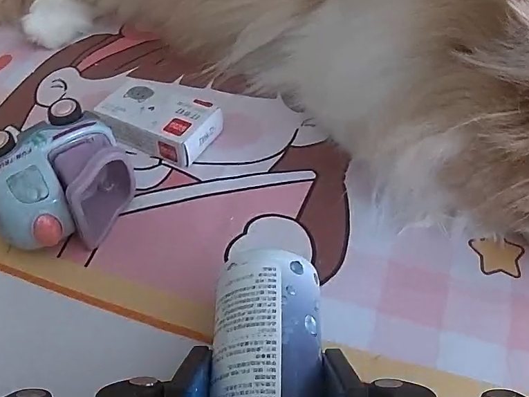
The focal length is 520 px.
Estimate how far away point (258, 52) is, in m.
0.258
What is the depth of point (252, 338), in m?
0.125
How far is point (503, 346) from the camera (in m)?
0.172
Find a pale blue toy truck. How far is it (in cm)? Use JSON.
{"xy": [48, 187], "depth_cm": 17.3}
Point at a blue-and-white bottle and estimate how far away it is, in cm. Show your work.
Position in the image: (265, 366)
Edges: (211, 360), (323, 358)
Apparent size = √((323 - 211)² + (360 - 358)²) = 112 px
Real size ≈ 2.8 cm
Distance = focal length · real size / apparent size = 520 · 2.8 / 112 = 13.0 cm
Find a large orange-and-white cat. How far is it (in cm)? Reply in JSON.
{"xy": [386, 7], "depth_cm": 19.2}
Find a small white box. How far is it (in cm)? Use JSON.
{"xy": [162, 121], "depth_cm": 22.3}
